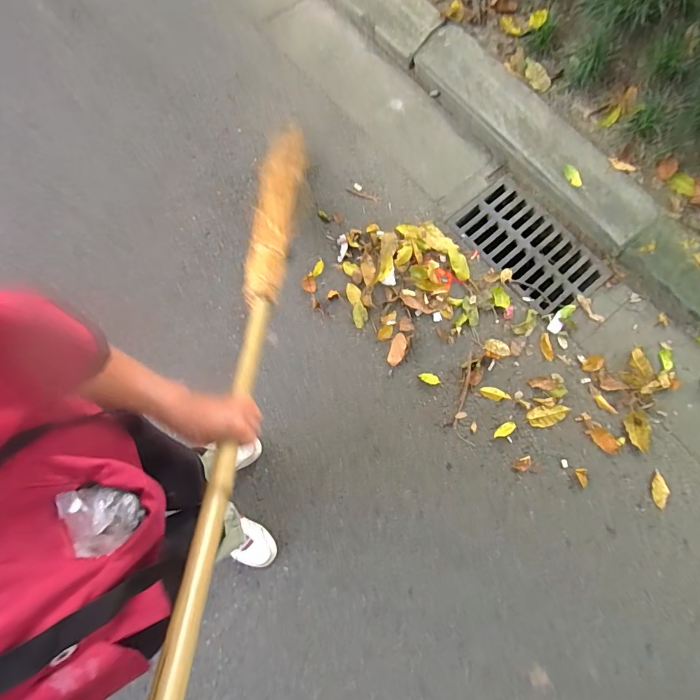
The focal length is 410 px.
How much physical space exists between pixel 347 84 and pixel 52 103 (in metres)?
1.04

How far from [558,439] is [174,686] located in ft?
3.85

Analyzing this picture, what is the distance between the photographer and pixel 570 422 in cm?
124.8

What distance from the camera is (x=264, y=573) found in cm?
114.8

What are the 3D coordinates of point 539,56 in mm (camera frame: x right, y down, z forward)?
(672, -1042, 1455)

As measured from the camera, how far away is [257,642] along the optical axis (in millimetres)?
1118

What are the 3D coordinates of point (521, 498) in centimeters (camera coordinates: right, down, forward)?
(50.3, 43.6, 120.0)

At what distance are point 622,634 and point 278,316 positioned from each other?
1318mm

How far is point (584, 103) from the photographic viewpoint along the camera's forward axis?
143.9 centimetres

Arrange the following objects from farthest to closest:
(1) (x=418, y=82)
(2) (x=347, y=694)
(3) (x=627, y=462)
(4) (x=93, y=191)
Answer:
1. (1) (x=418, y=82)
2. (4) (x=93, y=191)
3. (3) (x=627, y=462)
4. (2) (x=347, y=694)

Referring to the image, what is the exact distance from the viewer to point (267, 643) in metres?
1.12

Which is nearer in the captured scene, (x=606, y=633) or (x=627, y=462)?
(x=606, y=633)

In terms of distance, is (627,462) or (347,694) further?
(627,462)

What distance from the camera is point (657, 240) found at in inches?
52.78

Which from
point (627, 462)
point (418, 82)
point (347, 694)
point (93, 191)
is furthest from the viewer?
point (418, 82)

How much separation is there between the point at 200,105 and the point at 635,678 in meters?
2.22

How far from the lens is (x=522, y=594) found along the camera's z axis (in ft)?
3.76

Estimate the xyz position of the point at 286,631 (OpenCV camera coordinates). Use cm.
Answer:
(-17.5, 77.4, 112.5)

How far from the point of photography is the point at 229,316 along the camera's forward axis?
1287 millimetres

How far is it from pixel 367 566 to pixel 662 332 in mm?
1187

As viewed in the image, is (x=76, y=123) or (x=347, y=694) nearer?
(x=347, y=694)

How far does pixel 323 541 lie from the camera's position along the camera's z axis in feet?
3.84

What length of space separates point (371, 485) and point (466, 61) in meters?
1.51
